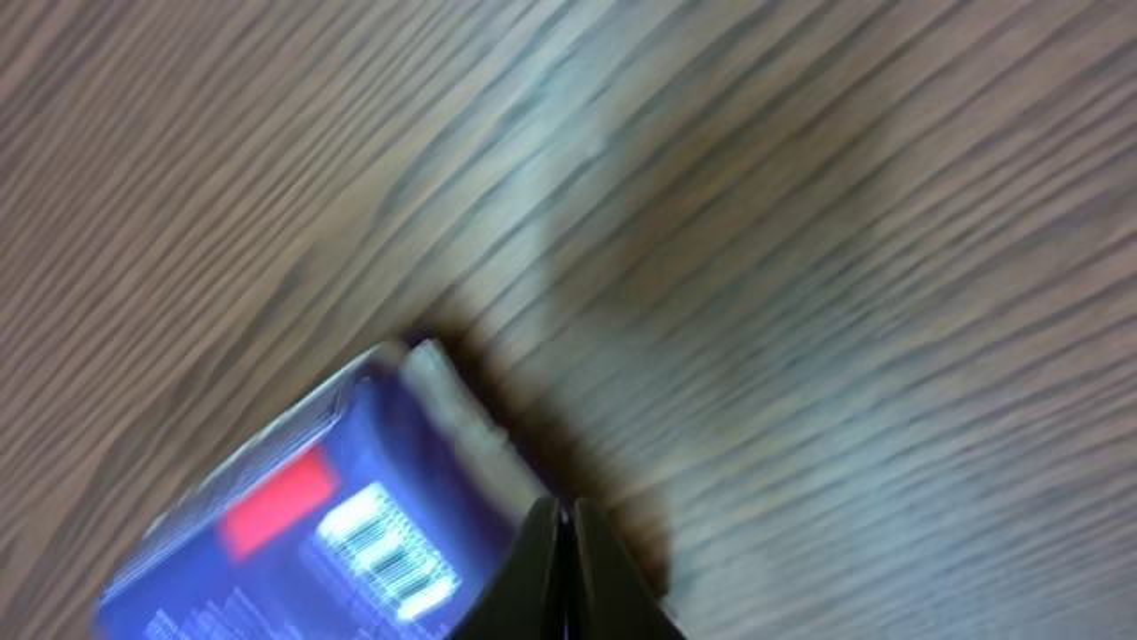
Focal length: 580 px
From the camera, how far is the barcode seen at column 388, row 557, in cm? 13.6 centimetres.
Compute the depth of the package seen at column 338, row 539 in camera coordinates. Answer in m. Maybe 0.137 metres.
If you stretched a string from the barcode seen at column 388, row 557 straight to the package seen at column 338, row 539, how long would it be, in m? Roughly 0.013 metres.
